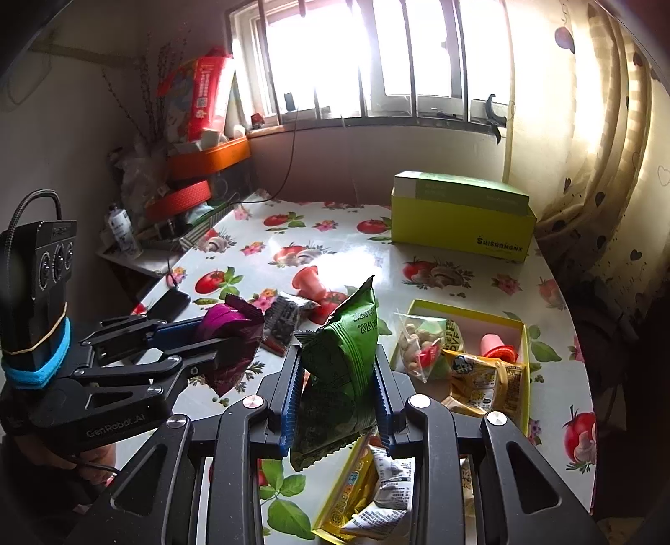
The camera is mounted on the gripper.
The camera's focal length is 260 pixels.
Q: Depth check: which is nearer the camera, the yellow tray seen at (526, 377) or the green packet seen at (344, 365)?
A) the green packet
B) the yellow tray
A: A
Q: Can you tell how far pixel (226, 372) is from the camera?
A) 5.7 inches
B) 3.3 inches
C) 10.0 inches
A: A
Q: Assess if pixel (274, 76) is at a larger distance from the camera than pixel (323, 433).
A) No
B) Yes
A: B
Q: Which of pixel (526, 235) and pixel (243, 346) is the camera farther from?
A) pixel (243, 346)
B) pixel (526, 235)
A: B
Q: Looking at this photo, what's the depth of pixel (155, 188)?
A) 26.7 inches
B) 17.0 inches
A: A
